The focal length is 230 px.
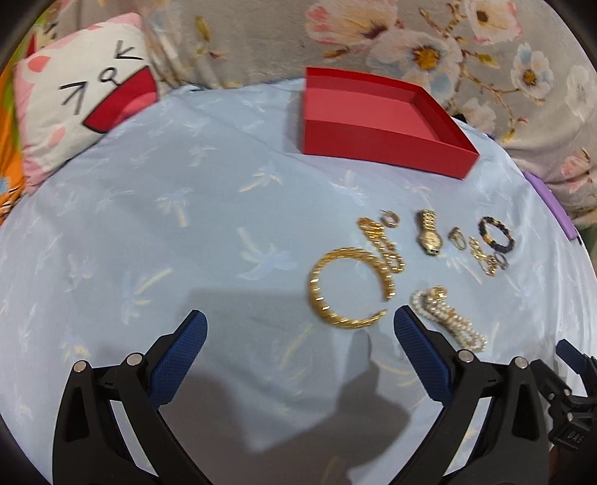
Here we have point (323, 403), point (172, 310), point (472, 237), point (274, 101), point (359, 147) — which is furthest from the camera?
point (274, 101)

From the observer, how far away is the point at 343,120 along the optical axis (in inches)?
12.47

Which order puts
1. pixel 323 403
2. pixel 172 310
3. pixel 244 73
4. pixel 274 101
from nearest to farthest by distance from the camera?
pixel 323 403 < pixel 172 310 < pixel 274 101 < pixel 244 73

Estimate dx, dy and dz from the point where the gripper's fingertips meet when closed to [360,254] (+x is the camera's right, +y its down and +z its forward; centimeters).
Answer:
(4.6, -2.5, 3.7)

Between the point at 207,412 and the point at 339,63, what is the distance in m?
0.575

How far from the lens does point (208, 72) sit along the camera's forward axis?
39.7cm

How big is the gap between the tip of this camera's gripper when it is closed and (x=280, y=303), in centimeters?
1.5

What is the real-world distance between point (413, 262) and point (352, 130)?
0.154 m

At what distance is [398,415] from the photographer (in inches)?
3.81

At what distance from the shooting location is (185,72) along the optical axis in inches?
15.35

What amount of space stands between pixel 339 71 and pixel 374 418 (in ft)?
1.636

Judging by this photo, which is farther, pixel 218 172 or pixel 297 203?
pixel 218 172

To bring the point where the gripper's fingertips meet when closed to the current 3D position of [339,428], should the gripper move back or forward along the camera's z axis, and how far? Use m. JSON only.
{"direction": "back", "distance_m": 0.037}

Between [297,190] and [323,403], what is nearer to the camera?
[323,403]

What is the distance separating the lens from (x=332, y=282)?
15.4 cm

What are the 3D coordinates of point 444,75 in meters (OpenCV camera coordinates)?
(0.331, -0.381, 0.339)

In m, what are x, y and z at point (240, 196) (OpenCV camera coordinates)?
(-0.053, -0.041, 0.201)

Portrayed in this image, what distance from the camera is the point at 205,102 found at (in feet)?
1.104

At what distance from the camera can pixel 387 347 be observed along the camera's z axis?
126 mm

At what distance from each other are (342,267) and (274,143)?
18.8 cm

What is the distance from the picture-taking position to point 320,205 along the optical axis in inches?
7.99

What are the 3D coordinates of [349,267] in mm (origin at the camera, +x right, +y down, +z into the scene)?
(36, 18, 163)

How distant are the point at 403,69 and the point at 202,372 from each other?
0.595 m

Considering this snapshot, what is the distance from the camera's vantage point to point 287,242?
0.567 ft

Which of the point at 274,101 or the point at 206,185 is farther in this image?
the point at 274,101

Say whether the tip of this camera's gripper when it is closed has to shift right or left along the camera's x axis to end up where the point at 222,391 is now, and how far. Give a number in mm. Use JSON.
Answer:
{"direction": "left", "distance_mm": 41}
